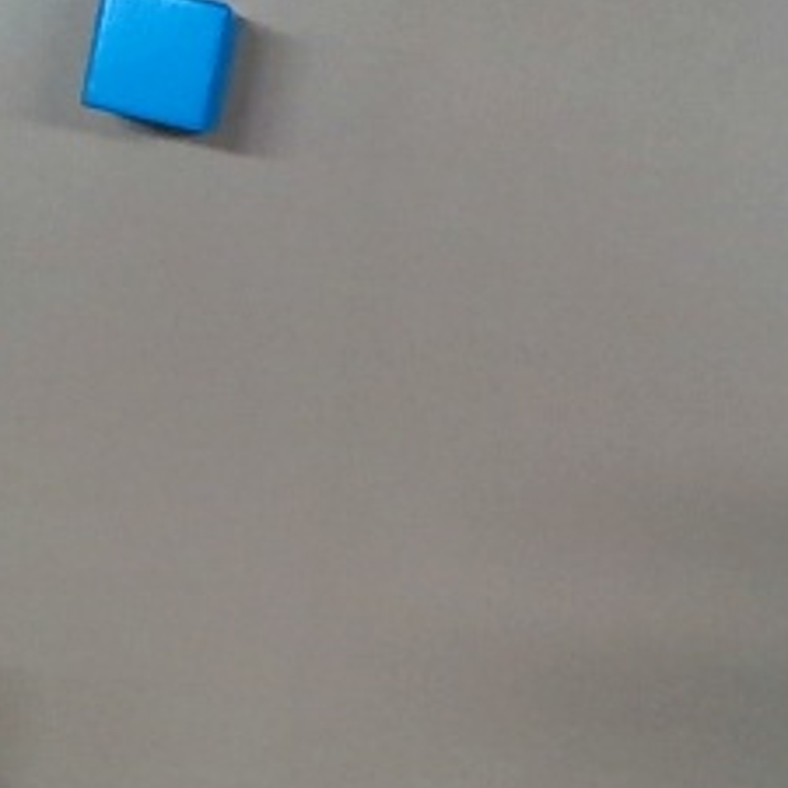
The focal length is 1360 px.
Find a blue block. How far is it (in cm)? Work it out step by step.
Location: (162, 40)
Edges: (94, 42), (224, 70)
Size in pixels = √((224 − 94)² + (70 − 42)²) = 133 px
Real size ≈ 5.1 cm
Depth = focal length × real size ÷ size in pixels = 1360 × 5.1 ÷ 133 = 52.2 cm
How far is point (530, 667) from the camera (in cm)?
61.5
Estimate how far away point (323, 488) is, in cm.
60.1
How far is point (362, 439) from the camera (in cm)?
59.6
